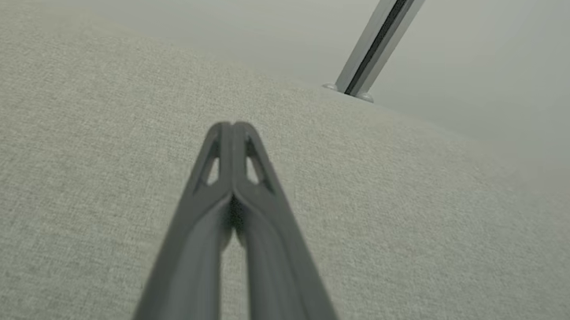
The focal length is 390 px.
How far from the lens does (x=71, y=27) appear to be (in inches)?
14.26

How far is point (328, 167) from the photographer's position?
1.064ft

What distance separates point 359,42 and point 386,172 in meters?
0.467

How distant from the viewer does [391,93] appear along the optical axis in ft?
2.725

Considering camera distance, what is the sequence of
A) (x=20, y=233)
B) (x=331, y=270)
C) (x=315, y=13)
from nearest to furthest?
1. (x=20, y=233)
2. (x=331, y=270)
3. (x=315, y=13)

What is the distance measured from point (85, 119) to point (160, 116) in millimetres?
56

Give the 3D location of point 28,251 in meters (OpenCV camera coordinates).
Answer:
(-0.125, 0.046, 0.181)

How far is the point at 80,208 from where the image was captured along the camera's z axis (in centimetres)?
20.8

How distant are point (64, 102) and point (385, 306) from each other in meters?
0.254

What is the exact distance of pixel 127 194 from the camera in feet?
0.745

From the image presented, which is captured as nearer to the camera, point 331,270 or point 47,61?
point 331,270

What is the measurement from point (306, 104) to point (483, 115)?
625 mm

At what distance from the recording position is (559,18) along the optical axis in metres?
0.740

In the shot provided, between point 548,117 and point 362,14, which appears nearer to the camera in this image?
point 362,14

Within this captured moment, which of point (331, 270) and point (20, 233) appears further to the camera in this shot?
point (331, 270)

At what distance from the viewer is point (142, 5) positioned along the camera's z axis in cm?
66.9

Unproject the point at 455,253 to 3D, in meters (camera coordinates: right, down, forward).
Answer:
(0.122, 0.067, 0.303)

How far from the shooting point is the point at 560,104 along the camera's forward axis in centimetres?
86.7

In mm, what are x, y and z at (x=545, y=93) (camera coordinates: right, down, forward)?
(545, -141, 847)

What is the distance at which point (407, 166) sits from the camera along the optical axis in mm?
375

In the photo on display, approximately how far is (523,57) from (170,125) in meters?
0.776

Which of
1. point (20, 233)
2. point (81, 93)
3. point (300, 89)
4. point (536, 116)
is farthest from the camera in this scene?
point (536, 116)

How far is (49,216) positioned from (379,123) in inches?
13.39
